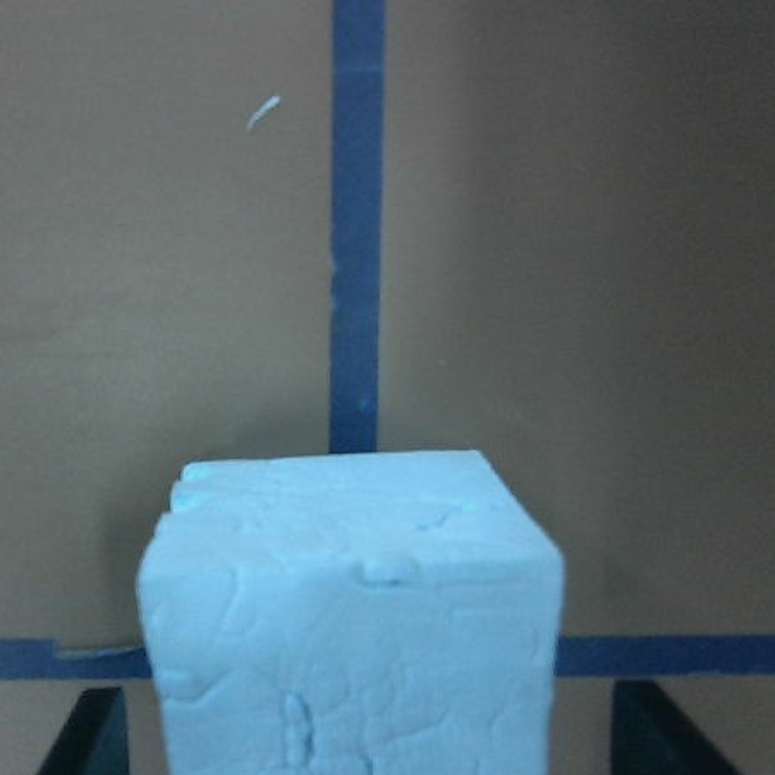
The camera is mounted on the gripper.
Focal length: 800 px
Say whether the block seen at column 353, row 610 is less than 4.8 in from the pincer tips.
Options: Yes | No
Yes
